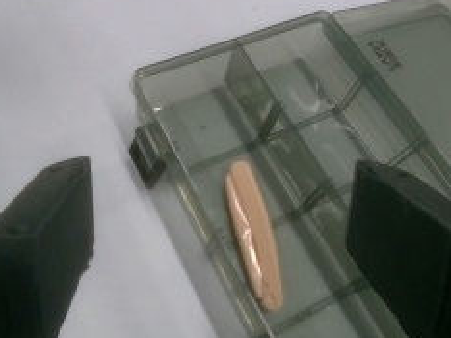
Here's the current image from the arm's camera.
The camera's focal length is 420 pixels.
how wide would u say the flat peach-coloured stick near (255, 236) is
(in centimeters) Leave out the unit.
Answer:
2.0
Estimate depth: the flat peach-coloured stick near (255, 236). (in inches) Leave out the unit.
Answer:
8.6
